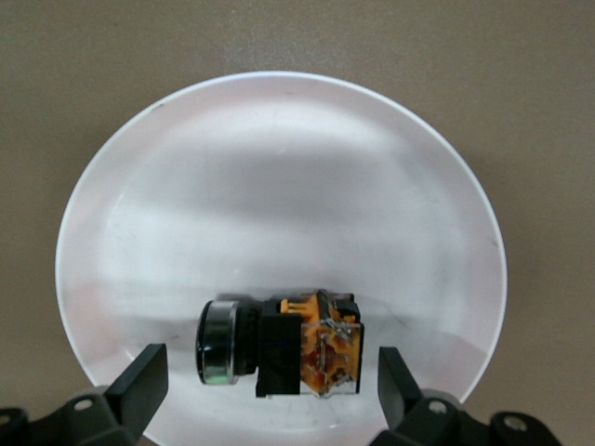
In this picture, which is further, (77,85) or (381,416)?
(381,416)

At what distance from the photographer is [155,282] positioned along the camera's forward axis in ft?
0.539

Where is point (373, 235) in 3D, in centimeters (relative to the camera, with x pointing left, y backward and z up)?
(-3.2, -15.5, -0.5)

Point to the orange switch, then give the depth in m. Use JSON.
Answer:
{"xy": [312, 358], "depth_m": 0.145}

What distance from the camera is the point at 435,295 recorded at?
0.160 m

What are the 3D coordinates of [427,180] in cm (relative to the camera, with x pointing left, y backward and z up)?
(-5.1, -14.3, 1.7)

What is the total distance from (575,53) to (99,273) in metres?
0.213

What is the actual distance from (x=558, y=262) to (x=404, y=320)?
0.237 ft

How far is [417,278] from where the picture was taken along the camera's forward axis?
159mm

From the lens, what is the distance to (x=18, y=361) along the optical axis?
18.2 centimetres

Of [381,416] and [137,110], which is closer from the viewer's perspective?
[137,110]

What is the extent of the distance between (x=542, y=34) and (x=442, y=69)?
3.8 centimetres

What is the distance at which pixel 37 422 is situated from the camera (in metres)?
0.106

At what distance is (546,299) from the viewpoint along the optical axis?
0.163 metres

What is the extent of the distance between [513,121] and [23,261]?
22.4 cm

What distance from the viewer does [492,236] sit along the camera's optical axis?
137mm

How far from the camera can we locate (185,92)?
125mm

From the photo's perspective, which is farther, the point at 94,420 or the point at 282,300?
the point at 282,300
